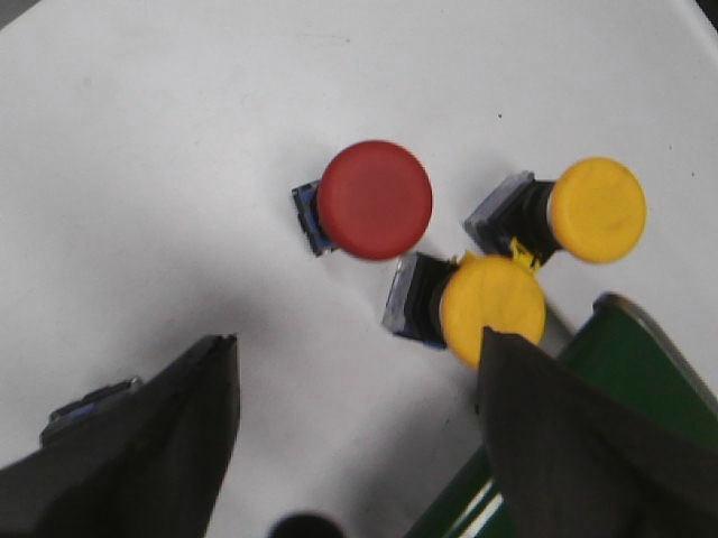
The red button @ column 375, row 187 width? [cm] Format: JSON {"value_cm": 3.7}
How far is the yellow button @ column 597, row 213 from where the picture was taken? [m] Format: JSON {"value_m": 0.201}
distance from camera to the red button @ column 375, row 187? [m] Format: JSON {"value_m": 0.177}
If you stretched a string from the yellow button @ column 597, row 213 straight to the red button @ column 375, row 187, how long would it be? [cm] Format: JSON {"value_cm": 8.5}
